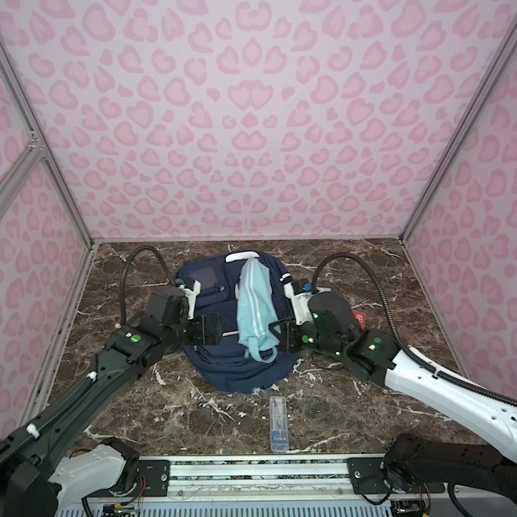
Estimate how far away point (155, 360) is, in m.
0.572
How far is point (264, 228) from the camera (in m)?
1.240
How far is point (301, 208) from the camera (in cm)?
117.6
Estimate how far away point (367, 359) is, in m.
0.539
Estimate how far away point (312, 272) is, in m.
1.137
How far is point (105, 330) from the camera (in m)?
0.997
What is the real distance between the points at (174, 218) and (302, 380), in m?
0.695
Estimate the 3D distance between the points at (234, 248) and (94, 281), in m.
0.496
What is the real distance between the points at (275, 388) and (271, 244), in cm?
52.8
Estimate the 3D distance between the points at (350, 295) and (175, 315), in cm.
66.9
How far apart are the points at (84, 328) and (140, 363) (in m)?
0.546
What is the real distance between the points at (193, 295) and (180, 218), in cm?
54.2
